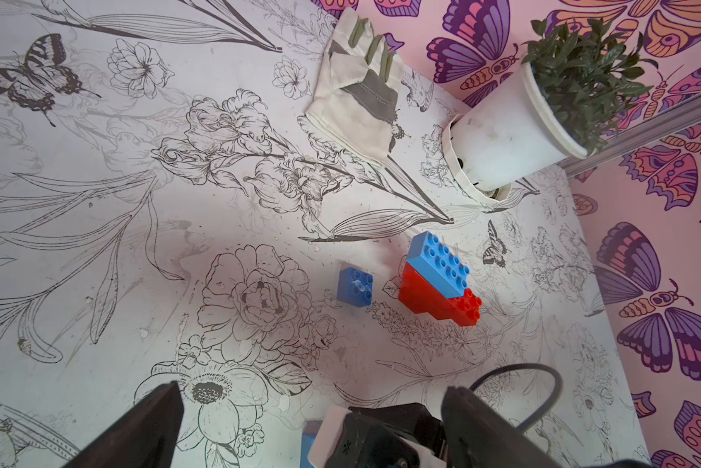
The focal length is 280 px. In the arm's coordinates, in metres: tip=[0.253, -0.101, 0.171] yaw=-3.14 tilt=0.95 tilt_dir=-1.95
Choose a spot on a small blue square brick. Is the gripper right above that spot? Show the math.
Small blue square brick: pixel (356, 282)
Spot straight below the gripper: (222, 381)
Gap right in the image ≈ 0.121 m
Gap up in the image ≈ 0.087 m
Image right, in the arm's axes = (cos(yaw), sin(yaw)) = (cos(-3.14), sin(-3.14)) = (-1.000, -0.002)
Image up, in the arm's axes = (-sin(yaw), cos(yaw)) = (0.002, -1.000)
Move = gap right · image right + gap up · image up = 0.121 · (-1.000, -0.002) + 0.087 · (0.002, -1.000) = (-0.121, -0.087) m
New position = tip + move = (0.253, -0.101) + (-0.121, -0.087) = (0.132, -0.188) m
Length of the move = √((-0.121)² + (-0.087)²) = 0.149 m
Lined up (within 0.02 m)? 0.149 ≥ 0.02, so no
